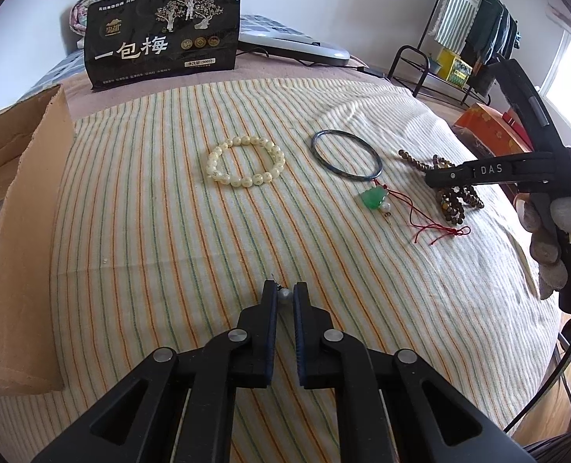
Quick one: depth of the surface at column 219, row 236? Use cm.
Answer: 13.8 centimeters, roughly.
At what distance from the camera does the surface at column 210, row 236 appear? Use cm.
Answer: Approximately 13.6 centimeters.
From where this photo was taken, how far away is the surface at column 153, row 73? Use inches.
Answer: I'd estimate 10.0 inches.
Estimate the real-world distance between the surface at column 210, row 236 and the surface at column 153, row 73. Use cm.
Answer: approx 29.6 centimeters
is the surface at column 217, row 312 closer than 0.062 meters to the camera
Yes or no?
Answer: no
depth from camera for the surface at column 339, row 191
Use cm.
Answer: That's 17.7 centimeters.
